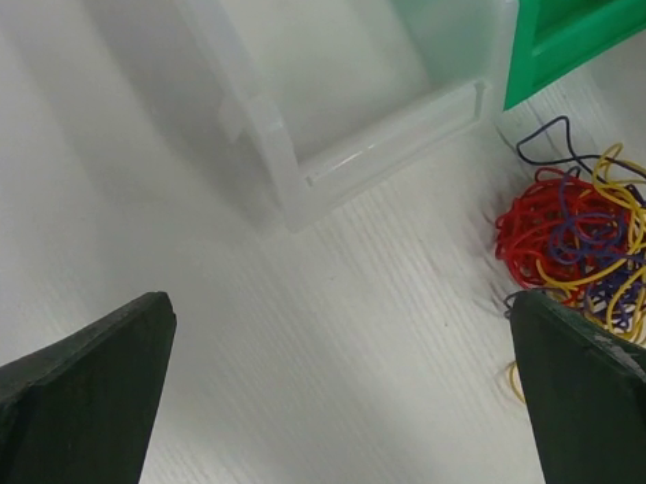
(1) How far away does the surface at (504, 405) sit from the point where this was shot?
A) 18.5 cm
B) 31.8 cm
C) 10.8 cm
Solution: B) 31.8 cm
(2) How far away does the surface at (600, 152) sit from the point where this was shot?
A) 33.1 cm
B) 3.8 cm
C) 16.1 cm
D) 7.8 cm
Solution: A) 33.1 cm
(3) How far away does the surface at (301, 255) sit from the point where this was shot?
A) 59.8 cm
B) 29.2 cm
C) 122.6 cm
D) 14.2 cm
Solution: B) 29.2 cm
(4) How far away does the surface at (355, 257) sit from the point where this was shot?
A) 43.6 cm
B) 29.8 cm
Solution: B) 29.8 cm
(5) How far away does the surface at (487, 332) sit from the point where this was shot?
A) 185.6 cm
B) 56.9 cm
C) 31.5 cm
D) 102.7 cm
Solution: C) 31.5 cm
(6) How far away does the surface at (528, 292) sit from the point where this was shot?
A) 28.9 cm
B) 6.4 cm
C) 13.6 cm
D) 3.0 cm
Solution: C) 13.6 cm
